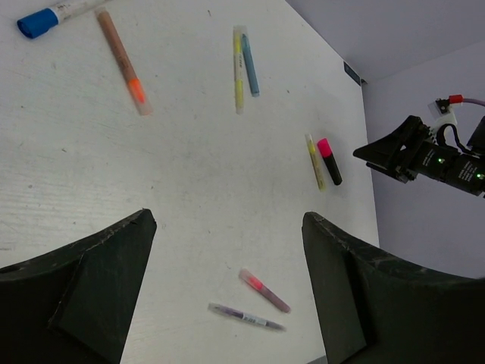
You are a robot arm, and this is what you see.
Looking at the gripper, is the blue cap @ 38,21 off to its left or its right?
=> left
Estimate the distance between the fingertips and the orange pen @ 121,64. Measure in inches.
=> 10.2
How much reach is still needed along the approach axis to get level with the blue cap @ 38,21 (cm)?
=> 19.6
